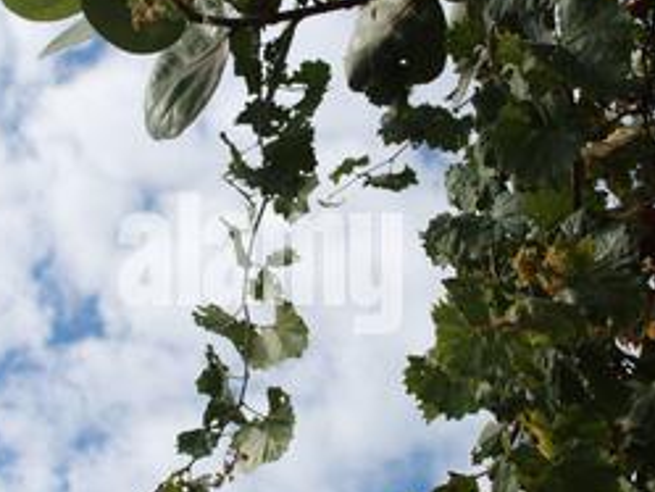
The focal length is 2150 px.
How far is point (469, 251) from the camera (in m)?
1.780
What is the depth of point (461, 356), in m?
1.649
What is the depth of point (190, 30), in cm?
195.8
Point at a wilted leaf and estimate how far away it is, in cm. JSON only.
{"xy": [185, 80], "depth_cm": 194.2}
